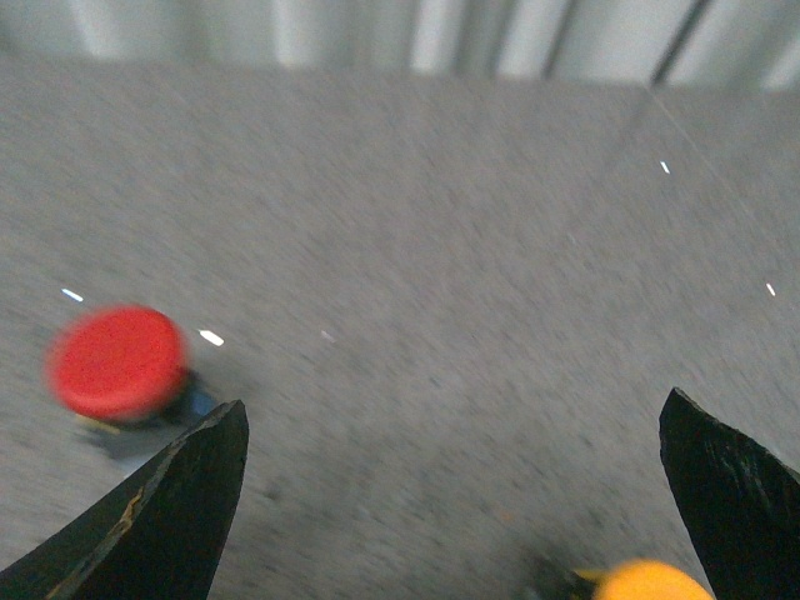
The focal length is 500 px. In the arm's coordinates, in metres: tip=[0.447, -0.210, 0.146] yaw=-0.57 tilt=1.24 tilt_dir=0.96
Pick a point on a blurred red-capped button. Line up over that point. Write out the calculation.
Blurred red-capped button: at (116, 363)
Going straight down, the gripper lands at: (370, 564)
Gap right in the image ≈ -0.086 m
Gap up in the image ≈ 0.033 m
Image right, in the arm's axes = (cos(yaw), sin(yaw)) = (cos(-0.57), sin(-0.57)) = (0.842, -0.540)
Image up, in the arm's axes = (-sin(yaw), cos(yaw)) = (0.540, 0.842)
Move = gap right × image right + gap up × image up = -0.086 × (0.842, -0.540) + 0.033 × (0.540, 0.842) = (-0.055, 0.074) m
Goal = tip + move = (0.447, -0.210) + (-0.055, 0.074) = (0.392, -0.136) m
Distance to move = √((-0.055)² + 0.074²) = 0.092 m
Lined up to begin with (within 0.02 m)? 0.092 ≥ 0.02, so no
